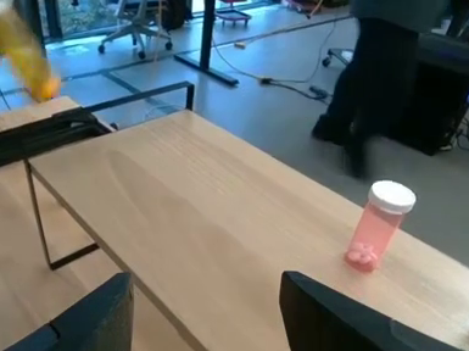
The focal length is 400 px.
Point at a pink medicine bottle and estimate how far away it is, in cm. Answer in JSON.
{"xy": [391, 196], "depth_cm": 24.5}
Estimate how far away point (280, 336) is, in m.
0.23
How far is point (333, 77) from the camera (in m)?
3.23
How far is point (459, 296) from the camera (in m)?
0.26
